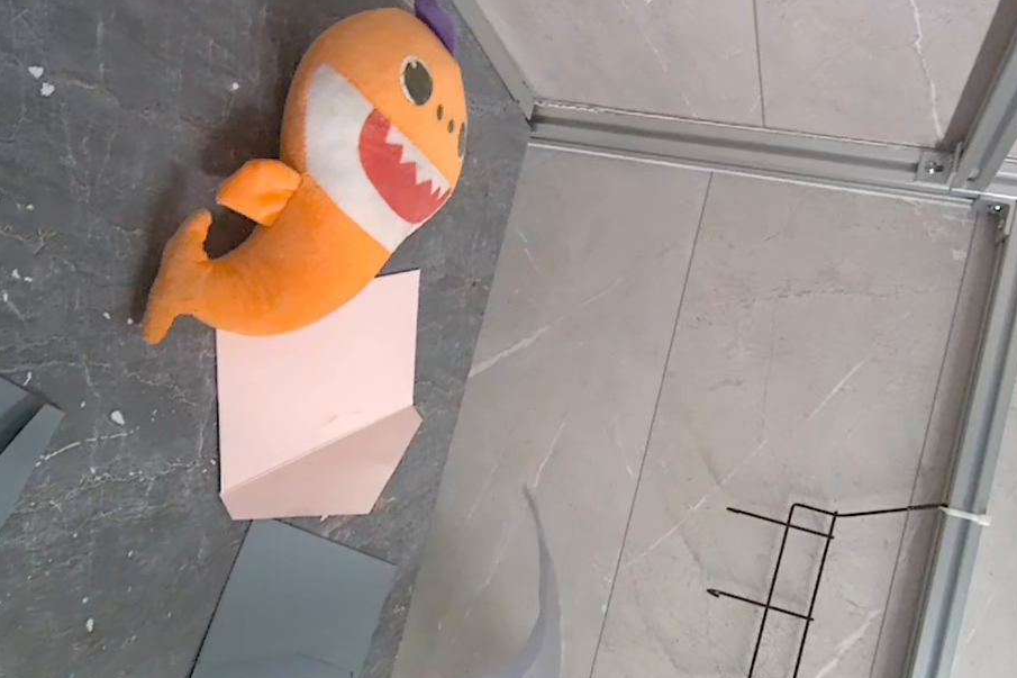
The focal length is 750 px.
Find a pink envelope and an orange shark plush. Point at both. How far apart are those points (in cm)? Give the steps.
Pink envelope: at (318, 421), depth ≈ 54.5 cm
Orange shark plush: at (370, 168), depth ≈ 41.8 cm
Gap in the image plane ≈ 14.5 cm
Depth gap = 54.5 − 41.8 = 12.7 cm
Distance = √(gap in the image plane² + depth gap²) = √(14.5² + 12.7²) = 19.3 cm
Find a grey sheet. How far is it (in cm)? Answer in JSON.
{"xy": [288, 641], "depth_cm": 56.9}
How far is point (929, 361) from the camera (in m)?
0.712
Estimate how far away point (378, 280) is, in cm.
57.8
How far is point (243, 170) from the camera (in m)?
0.397
